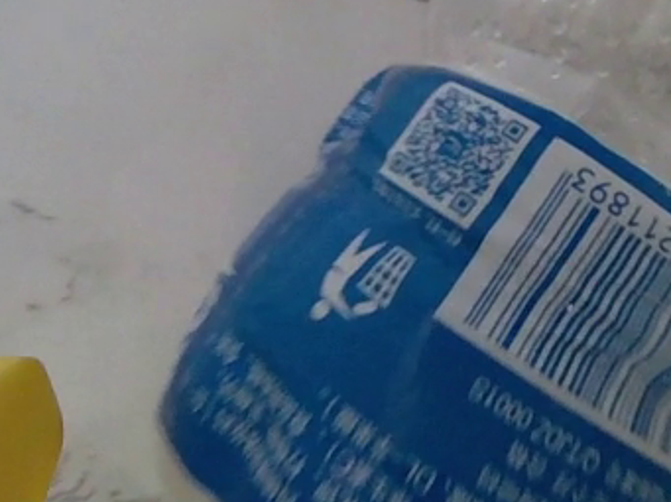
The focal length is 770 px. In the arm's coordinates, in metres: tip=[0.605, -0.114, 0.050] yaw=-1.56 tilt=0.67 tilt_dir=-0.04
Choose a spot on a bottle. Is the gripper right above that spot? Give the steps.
Bottle: at (477, 378)
Where the gripper would land: (445, 404)
Gap right in the image ≈ 0.002 m
Gap up in the image ≈ 0.007 m
Image right, in the arm's axes = (cos(yaw), sin(yaw)) = (cos(-1.56), sin(-1.56)) = (0.011, -1.000)
Image up, in the arm's axes = (-sin(yaw), cos(yaw)) = (1.000, 0.011)
Move = gap right · image right + gap up · image up = 0.002 · (0.011, -1.000) + 0.007 · (1.000, 0.011) = (0.007, -0.002) m
New position = tip + move = (0.605, -0.114) + (0.007, -0.002) = (0.612, -0.116) m
Length of the move = √(0.007² + (-0.002)²) = 0.007 m
Lined up (within 0.02 m)? 0.007 < 0.02, so yes
